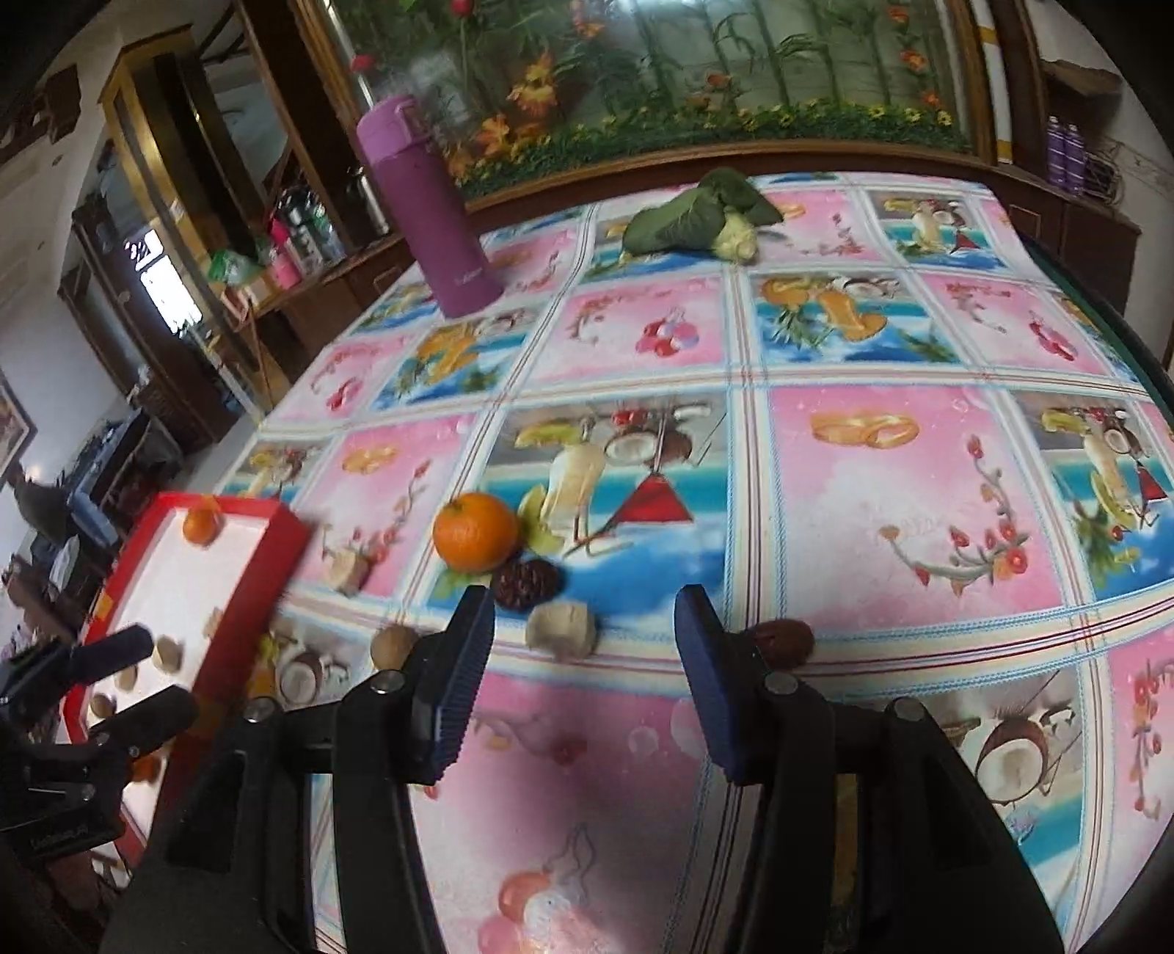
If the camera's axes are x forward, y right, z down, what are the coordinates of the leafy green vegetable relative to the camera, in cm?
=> (31.4, 9.6, -22.2)
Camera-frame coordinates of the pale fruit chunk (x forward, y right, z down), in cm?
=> (14.1, -0.6, 4.7)
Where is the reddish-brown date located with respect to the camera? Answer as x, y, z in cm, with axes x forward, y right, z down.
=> (12.3, 6.3, 4.8)
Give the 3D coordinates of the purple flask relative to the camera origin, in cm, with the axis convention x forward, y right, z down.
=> (32.7, -13.2, -24.0)
